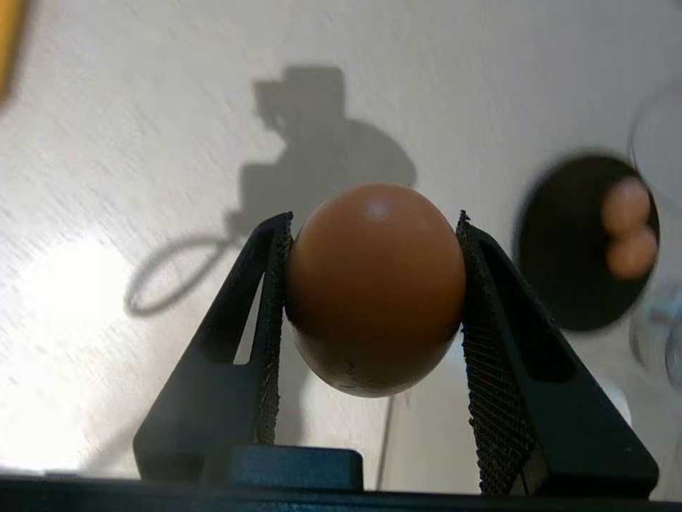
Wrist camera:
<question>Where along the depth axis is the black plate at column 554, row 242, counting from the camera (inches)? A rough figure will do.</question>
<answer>~18 in</answer>
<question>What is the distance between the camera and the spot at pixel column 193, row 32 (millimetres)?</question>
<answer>~348 mm</answer>
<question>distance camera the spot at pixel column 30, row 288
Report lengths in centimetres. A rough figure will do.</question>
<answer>~33 cm</answer>
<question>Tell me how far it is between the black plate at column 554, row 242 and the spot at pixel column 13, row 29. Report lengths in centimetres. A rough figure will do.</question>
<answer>~49 cm</answer>
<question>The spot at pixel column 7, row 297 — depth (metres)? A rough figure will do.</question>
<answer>~0.32 m</answer>
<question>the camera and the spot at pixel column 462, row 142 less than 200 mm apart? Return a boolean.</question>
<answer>false</answer>
